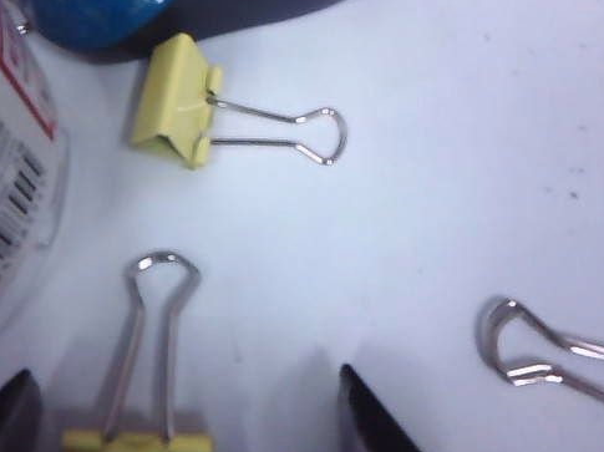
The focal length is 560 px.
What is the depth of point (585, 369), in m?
0.112
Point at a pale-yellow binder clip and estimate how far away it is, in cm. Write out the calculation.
Position in the image: (178, 103)
Edges: (144, 84), (336, 157)
Apparent size = √((336 − 144)² + (157 − 84)²) = 205 px
Physical size ≈ 4.8 cm
Depth = focal length × physical size ÷ apparent size = 560 × 4.8 ÷ 205 = 13.1 cm
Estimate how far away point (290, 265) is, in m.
0.122
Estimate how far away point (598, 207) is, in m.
0.127
